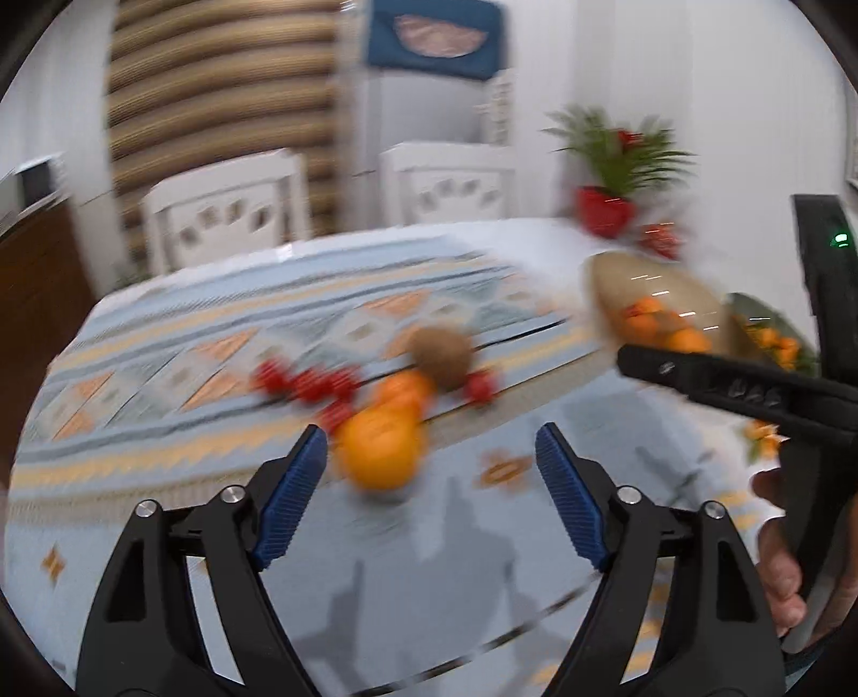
proximity winner the brown kiwi vs the green plant at column 627, row 161 = The brown kiwi.
breadth of the brown kiwi = 0.049 m.
true distance the brown kiwi at column 442, row 351 to the green plant at column 627, row 161 = 0.693 m.
